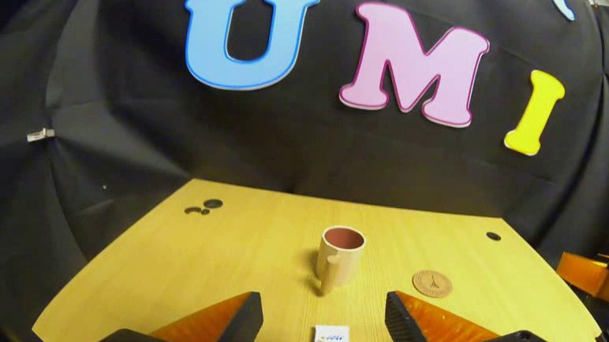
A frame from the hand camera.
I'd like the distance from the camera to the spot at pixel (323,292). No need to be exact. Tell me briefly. Somewhere near 39 centimeters.
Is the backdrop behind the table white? No, the backdrop is black.
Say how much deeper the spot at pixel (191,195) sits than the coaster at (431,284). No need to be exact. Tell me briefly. Roughly 26 centimeters.
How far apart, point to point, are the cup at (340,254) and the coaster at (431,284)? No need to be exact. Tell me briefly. About 23 centimeters.
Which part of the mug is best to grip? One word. Handle
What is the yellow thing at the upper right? It is a yellow letter I on the black backdrop.
